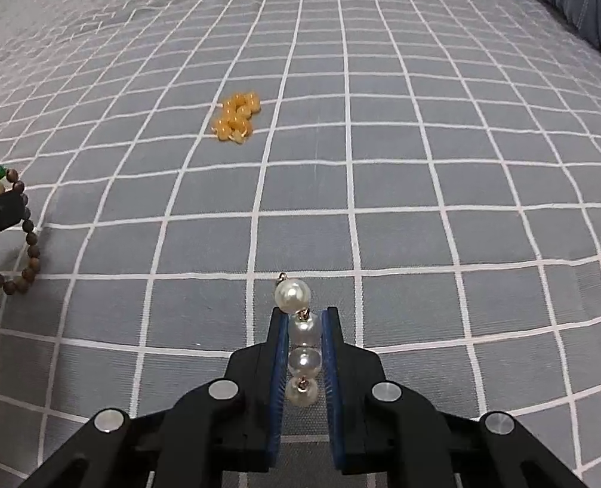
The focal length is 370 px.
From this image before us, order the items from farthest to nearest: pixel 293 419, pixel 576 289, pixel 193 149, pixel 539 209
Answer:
1. pixel 193 149
2. pixel 539 209
3. pixel 576 289
4. pixel 293 419

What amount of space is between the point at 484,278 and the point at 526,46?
1.121 ft

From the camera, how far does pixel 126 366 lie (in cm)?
14.7

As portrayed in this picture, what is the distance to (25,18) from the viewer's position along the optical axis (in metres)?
0.536

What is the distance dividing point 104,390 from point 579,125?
1.213 ft

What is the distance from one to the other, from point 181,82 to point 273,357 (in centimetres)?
27.3

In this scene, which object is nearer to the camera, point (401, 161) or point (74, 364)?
point (74, 364)

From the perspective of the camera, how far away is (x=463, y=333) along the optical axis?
0.151m

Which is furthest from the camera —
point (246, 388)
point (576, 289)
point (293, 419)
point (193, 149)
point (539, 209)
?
point (193, 149)

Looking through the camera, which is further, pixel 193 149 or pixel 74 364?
pixel 193 149

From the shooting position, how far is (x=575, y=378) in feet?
0.430

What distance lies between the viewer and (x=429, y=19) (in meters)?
0.361

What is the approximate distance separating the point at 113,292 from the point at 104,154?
11.7 centimetres

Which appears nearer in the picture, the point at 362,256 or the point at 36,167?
the point at 362,256

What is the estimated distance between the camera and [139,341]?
0.504ft

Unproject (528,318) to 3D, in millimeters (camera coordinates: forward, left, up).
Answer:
(151, -110, -37)

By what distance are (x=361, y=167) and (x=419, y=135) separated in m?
0.051

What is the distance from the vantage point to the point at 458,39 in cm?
32.6

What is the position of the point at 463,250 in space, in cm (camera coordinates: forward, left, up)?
(17.4, -8.2, -0.4)

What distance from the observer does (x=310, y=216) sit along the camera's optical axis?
0.190 m

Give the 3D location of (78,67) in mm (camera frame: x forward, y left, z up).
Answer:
(338, 263, 204)

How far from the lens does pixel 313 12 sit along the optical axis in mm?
377

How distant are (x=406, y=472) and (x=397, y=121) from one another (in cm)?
22.4
